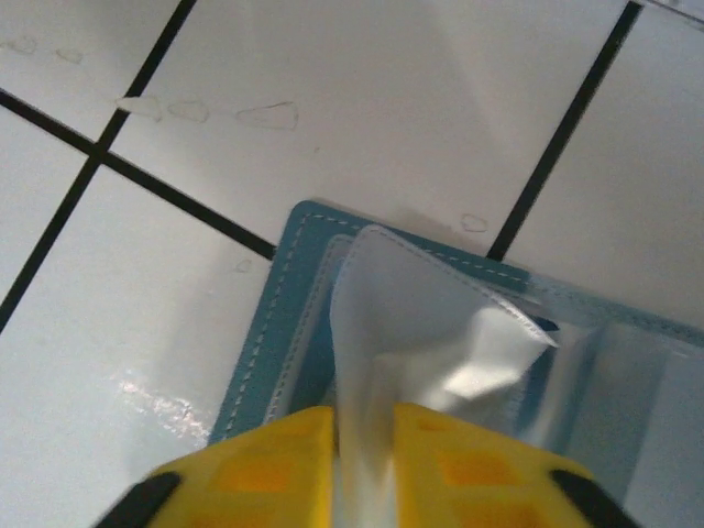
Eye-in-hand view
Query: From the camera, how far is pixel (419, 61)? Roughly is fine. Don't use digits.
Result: one hundred seven millimetres
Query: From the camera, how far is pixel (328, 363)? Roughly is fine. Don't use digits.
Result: one hundred two millimetres
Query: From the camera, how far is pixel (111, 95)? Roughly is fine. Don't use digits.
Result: one hundred eleven millimetres
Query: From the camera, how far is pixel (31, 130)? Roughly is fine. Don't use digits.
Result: one hundred eleven millimetres
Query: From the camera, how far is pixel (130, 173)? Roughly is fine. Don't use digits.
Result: one hundred nine millimetres
